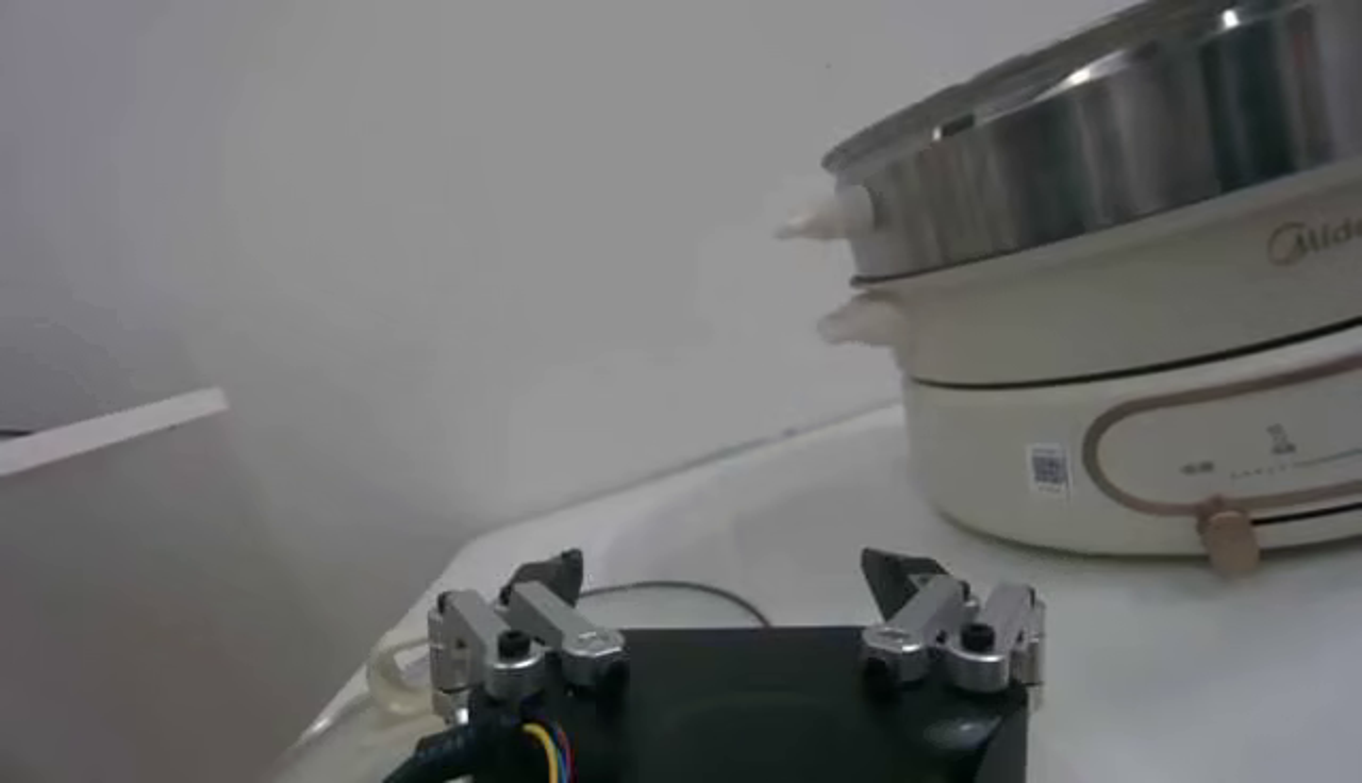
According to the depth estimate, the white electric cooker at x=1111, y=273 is 26.8cm from the camera.
